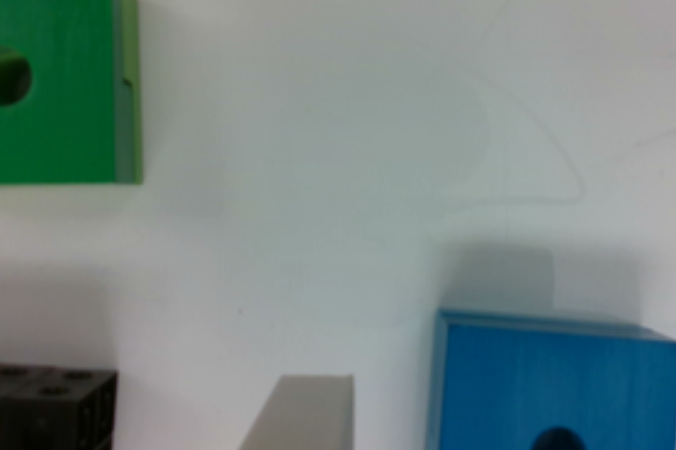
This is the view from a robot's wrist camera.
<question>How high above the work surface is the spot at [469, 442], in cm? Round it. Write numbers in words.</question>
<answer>three centimetres</answer>
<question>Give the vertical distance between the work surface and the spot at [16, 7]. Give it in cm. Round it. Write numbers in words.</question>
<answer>three centimetres</answer>
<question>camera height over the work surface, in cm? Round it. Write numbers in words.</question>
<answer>twenty-four centimetres</answer>
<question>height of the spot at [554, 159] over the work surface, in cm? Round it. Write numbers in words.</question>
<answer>zero centimetres</answer>
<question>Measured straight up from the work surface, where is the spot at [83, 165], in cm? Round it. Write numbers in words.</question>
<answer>three centimetres</answer>
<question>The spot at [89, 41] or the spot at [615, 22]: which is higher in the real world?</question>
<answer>the spot at [89, 41]</answer>
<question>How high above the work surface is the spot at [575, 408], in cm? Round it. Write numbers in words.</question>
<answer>three centimetres</answer>
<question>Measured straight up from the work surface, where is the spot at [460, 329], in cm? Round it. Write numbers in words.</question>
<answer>three centimetres</answer>
